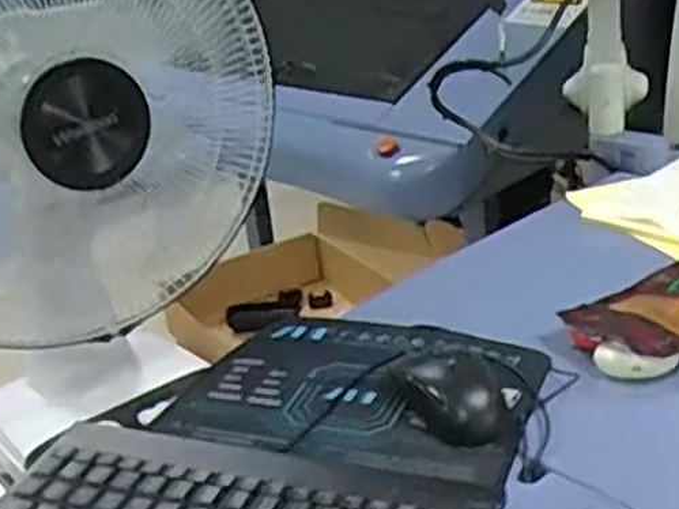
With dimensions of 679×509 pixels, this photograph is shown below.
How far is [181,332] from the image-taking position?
4.496 feet

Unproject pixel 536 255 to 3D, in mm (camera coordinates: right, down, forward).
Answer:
(188, 1, 884)

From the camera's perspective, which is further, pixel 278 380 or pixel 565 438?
pixel 278 380

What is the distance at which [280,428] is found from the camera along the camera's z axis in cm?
65.0

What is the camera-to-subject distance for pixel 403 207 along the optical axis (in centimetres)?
171.6

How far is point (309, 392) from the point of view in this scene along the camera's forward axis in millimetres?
690

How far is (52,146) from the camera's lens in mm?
936

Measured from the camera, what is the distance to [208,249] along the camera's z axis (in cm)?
112.0

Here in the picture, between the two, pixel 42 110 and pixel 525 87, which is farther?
pixel 525 87

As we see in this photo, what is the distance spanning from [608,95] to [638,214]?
20.8 cm

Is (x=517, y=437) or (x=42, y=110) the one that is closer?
(x=517, y=437)

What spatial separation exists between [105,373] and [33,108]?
0.372 m

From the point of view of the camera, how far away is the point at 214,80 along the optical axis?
101.5cm

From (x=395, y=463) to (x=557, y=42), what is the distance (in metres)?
1.224

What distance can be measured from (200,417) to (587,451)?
0.889 ft

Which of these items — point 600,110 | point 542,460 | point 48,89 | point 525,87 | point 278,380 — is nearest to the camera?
point 542,460

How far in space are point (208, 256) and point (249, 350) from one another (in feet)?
1.239

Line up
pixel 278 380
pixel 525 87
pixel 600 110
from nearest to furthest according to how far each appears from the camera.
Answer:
1. pixel 278 380
2. pixel 600 110
3. pixel 525 87

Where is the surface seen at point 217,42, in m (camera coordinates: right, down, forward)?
(-0.129, -0.225, 1.007)

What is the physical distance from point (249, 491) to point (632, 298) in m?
0.398

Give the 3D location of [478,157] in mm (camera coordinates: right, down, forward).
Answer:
(238, -167, 1599)

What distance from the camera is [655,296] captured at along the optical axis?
0.785m

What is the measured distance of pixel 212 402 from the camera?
27.33 inches
